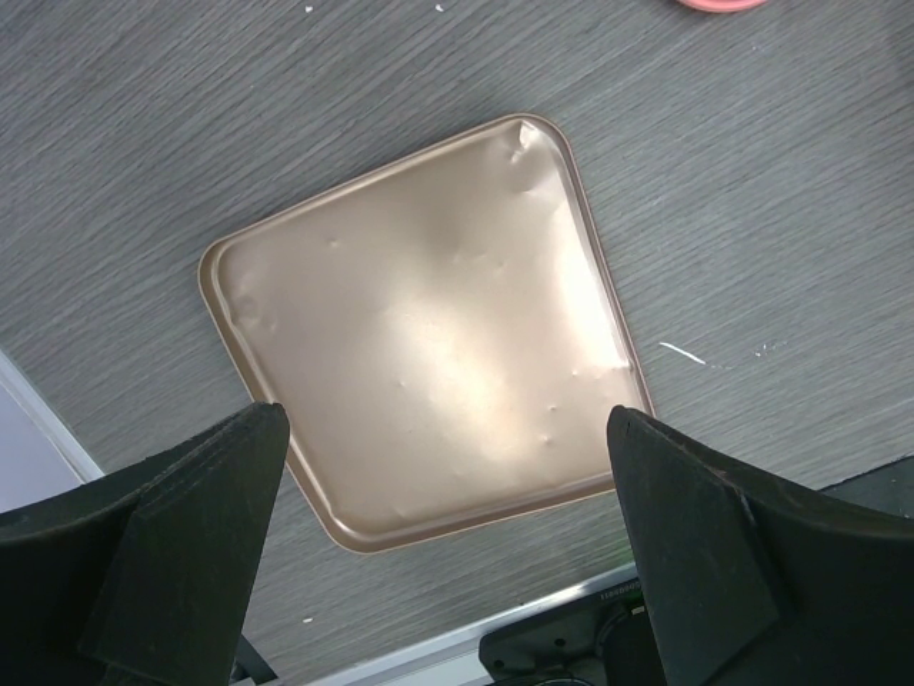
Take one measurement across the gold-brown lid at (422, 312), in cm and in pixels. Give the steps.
Real size ~ 19.1 cm
Edge pixels: (367, 173), (505, 518)
Apparent size = sqrt((505 - 367)**2 + (518 - 173)**2) = 372 px
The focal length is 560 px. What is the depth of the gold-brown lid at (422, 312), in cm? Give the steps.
Distance = focal length * real size / apparent size = 560 * 19.1 / 372 = 28.8 cm
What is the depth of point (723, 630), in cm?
8.7
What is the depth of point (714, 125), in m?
0.233
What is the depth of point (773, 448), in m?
0.277
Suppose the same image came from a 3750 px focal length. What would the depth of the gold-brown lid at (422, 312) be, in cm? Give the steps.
Distance = focal length * real size / apparent size = 3750 * 19.1 / 372 = 192.5 cm
